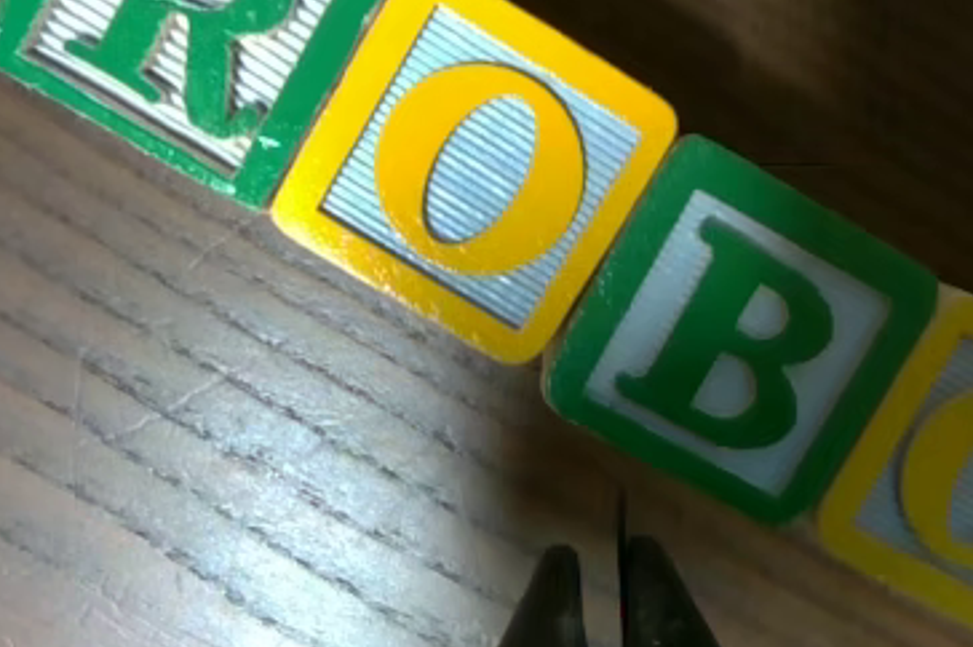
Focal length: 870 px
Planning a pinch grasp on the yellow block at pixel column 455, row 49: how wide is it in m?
0.029 m
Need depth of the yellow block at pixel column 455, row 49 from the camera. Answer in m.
0.081 m
